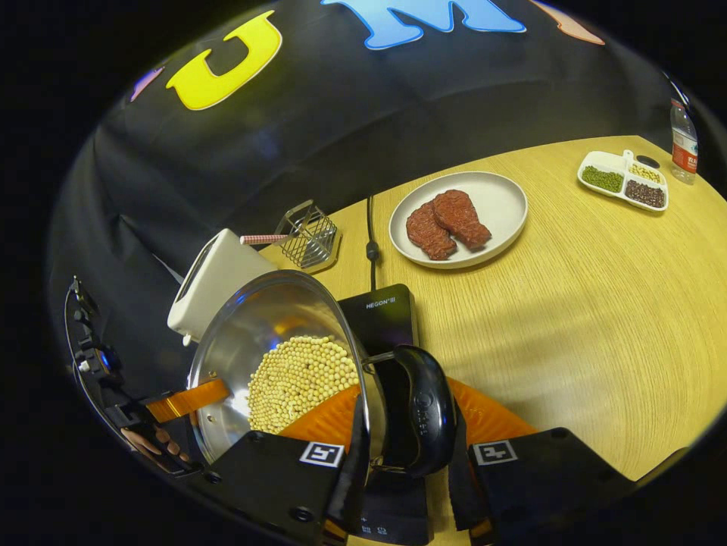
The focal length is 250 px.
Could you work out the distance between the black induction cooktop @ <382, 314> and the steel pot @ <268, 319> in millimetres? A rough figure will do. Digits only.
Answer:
122
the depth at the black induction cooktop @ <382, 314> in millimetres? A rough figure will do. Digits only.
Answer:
238
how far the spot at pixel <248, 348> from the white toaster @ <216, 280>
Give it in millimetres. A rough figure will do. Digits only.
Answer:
180
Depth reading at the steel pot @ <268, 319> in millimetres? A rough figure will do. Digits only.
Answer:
243
